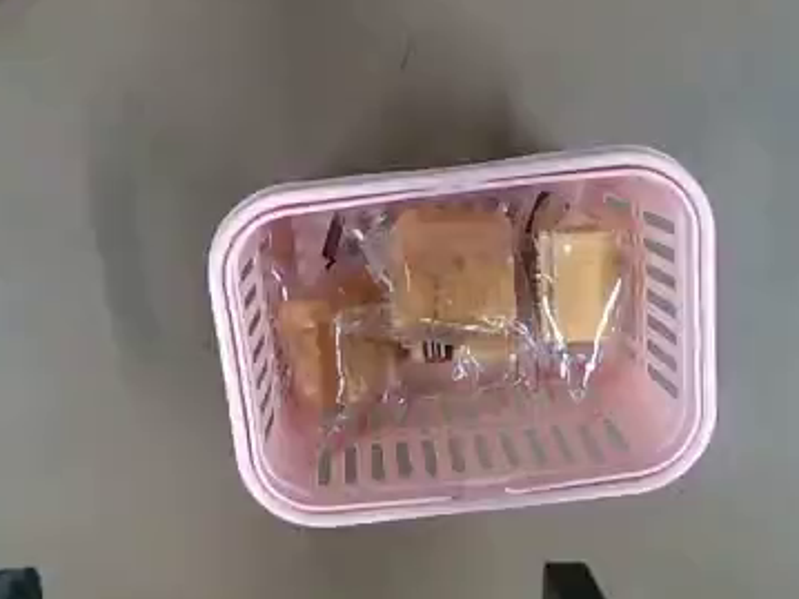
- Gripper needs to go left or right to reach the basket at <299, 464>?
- left
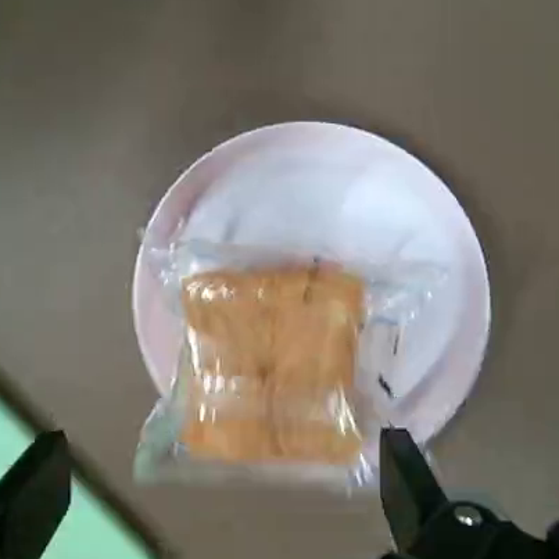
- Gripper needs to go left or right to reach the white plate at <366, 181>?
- right
